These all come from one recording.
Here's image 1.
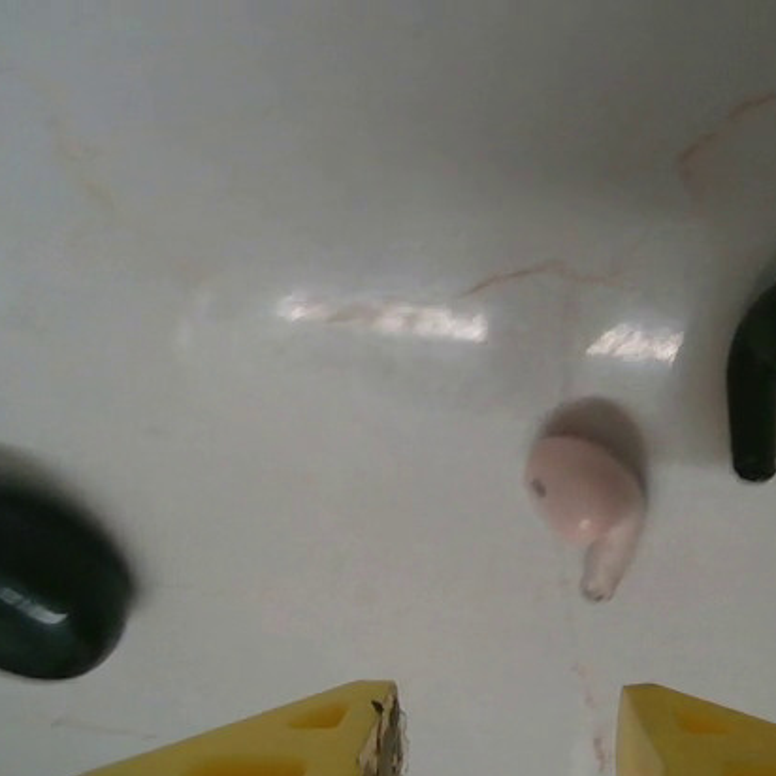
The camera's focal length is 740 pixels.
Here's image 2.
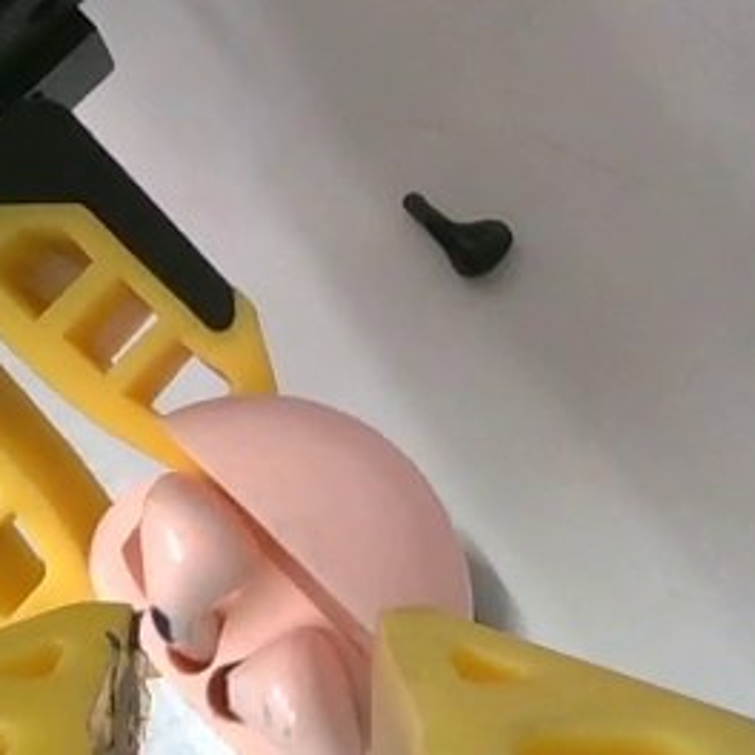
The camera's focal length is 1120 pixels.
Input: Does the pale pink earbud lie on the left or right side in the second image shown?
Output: Left.
